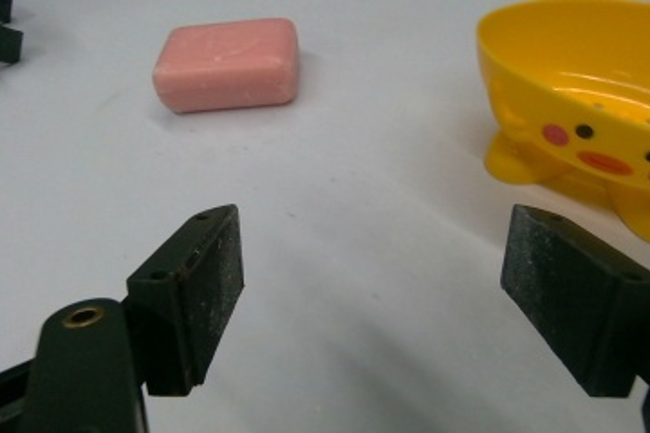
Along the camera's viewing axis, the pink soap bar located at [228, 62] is 8.2 inches out.
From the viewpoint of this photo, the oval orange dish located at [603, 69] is 6.6 inches away.
